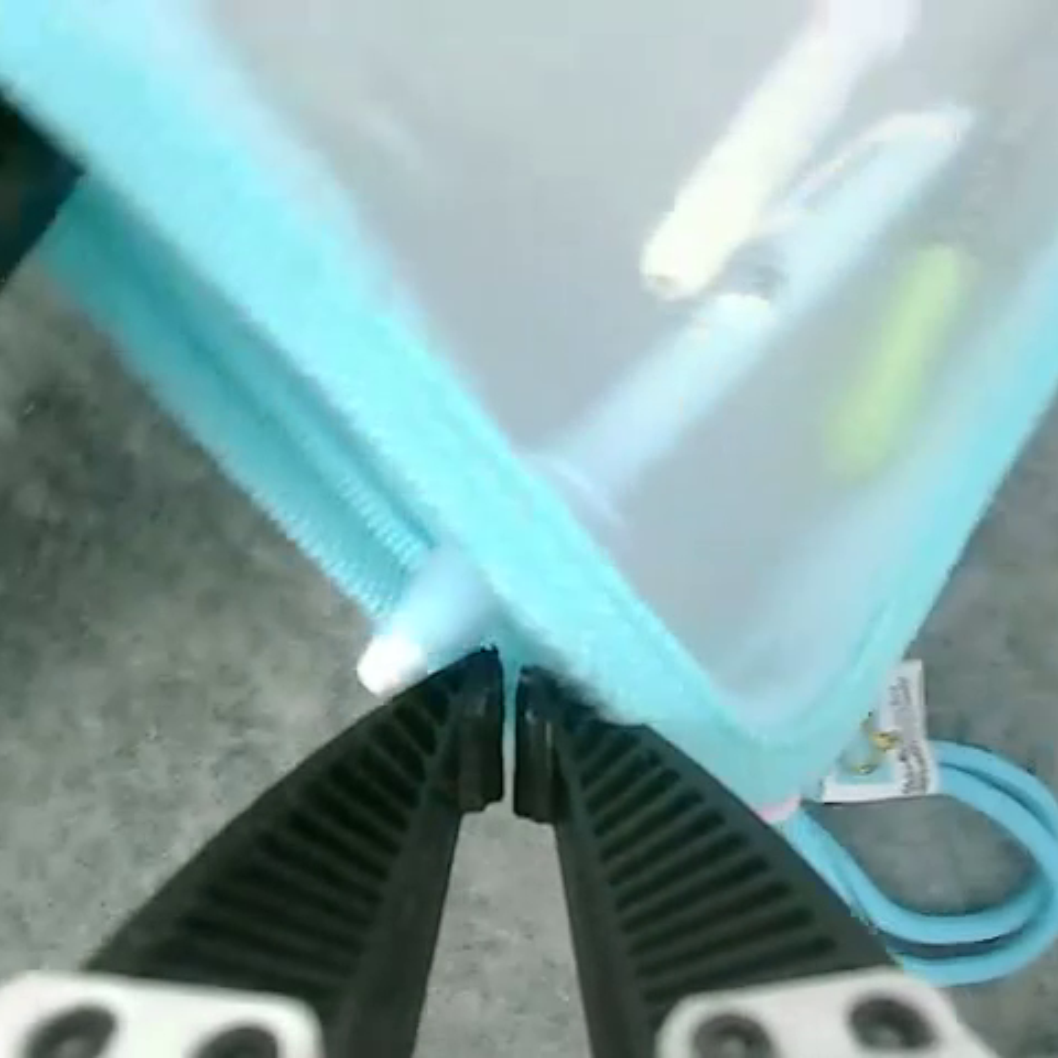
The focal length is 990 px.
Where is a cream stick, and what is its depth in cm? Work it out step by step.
Pixel: (757, 155)
Edge pixels: (738, 108), (806, 161)
Span in the image = √((806 - 738)² + (161 - 108)²) = 86 px
Physical span ≈ 1.7 cm
Distance = focal length × physical span / span in the image = 990 × 1.7 / 86 = 19.6 cm
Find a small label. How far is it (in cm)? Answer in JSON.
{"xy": [882, 750], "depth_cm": 21.3}
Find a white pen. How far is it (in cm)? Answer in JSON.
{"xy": [746, 331], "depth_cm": 19.4}
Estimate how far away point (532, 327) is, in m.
0.189
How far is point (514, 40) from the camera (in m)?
0.186
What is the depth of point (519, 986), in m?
0.208
